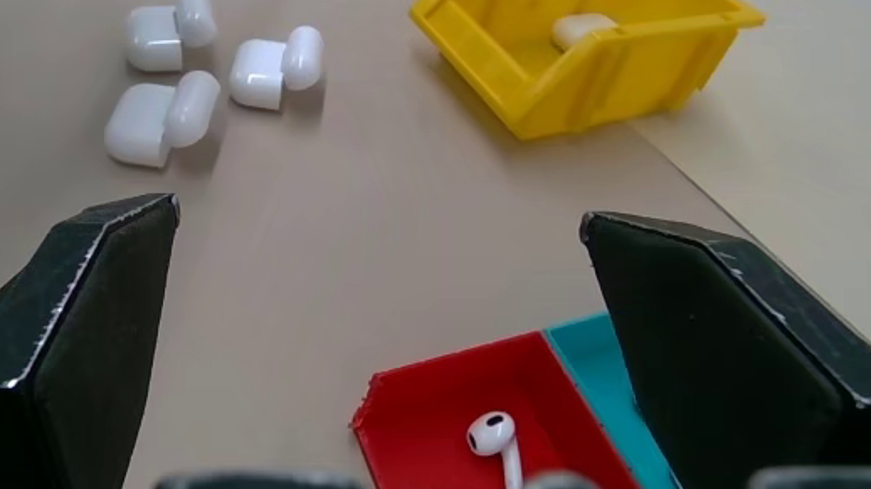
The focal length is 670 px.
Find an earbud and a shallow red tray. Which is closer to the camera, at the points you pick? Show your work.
Earbud: pixel (157, 29), depth ~ 36.8 cm
Shallow red tray: pixel (416, 414), depth ~ 23.7 cm
Compare the depths: 23.7 < 36.8
Answer: shallow red tray
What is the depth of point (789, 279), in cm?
6.8
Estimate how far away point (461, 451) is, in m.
0.230
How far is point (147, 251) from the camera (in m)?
0.084
